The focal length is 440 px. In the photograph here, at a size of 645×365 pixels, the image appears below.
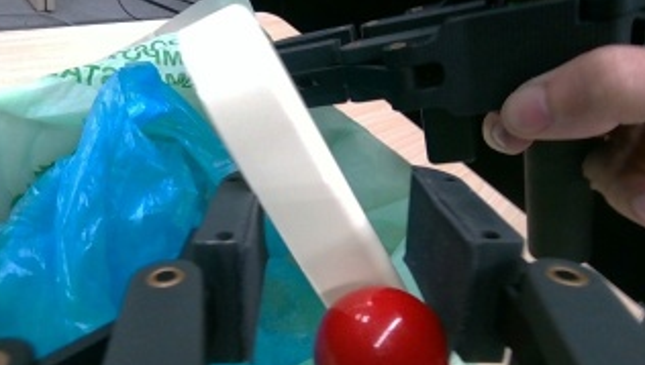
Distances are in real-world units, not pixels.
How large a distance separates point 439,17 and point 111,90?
4.94 inches

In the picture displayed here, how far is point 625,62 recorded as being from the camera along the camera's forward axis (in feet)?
0.377

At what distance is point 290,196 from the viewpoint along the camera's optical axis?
9.6cm

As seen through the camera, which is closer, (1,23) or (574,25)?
(574,25)

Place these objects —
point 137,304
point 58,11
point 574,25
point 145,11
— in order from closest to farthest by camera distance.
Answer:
point 137,304 < point 574,25 < point 58,11 < point 145,11

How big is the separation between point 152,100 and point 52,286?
0.067 m

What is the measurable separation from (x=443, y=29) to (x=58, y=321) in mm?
130

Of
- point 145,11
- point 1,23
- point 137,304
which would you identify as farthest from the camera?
point 145,11

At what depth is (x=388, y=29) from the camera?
0.606ft

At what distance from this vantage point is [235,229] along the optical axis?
0.254 feet

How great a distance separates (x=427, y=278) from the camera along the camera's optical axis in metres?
0.091

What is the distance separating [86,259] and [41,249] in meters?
0.015

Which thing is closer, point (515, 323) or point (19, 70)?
point (515, 323)

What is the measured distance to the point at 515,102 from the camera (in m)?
0.128

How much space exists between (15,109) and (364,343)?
0.142 meters

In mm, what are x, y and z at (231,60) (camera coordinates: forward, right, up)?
(96, -20, 27)

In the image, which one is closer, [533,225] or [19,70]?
[533,225]

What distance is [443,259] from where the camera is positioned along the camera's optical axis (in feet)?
0.272

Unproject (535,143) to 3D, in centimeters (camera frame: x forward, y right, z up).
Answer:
(15.9, 7.5, 1.4)

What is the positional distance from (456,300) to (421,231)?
0.063 feet

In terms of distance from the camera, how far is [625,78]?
0.376ft

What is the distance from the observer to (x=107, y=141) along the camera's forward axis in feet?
0.439

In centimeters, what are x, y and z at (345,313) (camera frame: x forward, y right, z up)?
(7.6, 0.4, -2.2)
